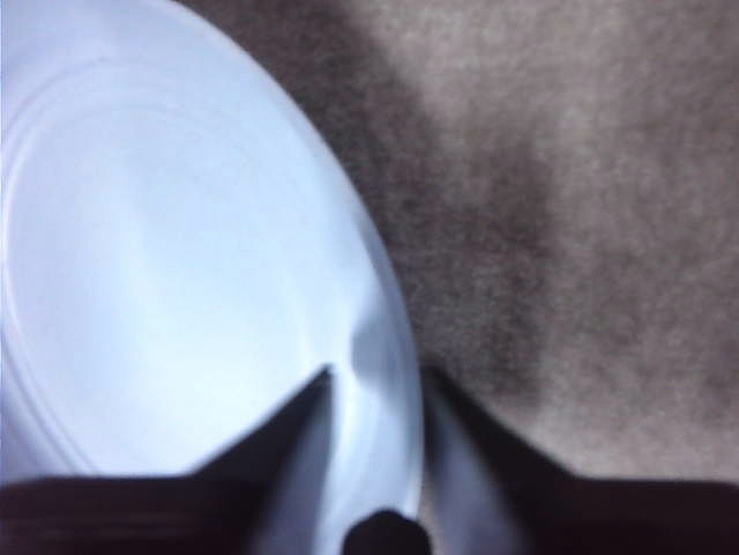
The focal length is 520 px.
- Is distance camera to the spot at (x=393, y=126) smaller than 8 inches? (yes/no)
- yes
- Between the spot at (x=323, y=347) and the spot at (x=493, y=326), how far is it? Tell me briefly.
- Best guess: 1.7 inches.
- Pick the farther one: the spot at (x=97, y=22) or the spot at (x=416, y=34). Tell me briefly.
- The spot at (x=97, y=22) is farther.
- Determine the distance from the spot at (x=378, y=481) to the spot at (x=393, y=126). Tell me briefly.
- That's roughly 3.6 inches.
- Let me check the distance from the spot at (x=416, y=34) to the spot at (x=97, y=22). Tell me briefly.
- I'd say 3.4 inches.
- Give the depth of the spot at (x=323, y=347) relative to the camera. Tell me briefly.
- I'd say 5.4 inches.
- is the spot at (x=378, y=481) further away than 12 inches from cam
(yes/no)
- no
- Camera-to-spot at (x=464, y=141) range? Tell me briefly.
- It's about 4.7 inches away.
